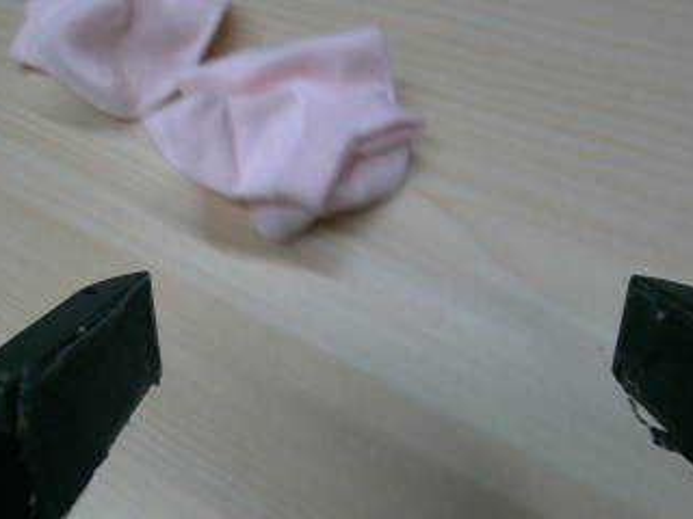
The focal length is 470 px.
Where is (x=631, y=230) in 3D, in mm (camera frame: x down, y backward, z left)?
(-10, -167, -101)

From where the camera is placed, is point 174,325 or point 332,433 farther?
point 174,325

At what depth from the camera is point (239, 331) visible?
158 mm

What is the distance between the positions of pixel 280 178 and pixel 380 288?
0.172 ft

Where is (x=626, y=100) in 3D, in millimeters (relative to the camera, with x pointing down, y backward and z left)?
(-67, -198, -119)

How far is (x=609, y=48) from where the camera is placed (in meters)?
0.214

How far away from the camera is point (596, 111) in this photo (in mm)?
196

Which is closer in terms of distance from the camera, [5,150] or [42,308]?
[42,308]

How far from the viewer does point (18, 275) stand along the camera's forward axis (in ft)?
0.573

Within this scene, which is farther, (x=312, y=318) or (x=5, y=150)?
(x=5, y=150)

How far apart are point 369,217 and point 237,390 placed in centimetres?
7.7

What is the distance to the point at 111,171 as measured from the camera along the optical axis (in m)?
0.197

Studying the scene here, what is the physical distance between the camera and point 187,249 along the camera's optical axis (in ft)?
0.575

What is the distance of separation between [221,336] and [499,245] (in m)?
0.101

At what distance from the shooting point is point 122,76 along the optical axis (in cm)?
20.8

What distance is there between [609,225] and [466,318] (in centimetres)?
6.5

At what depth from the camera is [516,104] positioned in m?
0.201

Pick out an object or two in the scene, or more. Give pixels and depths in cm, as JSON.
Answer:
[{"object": "wooden table", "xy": [538, 130], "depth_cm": 19.3}]
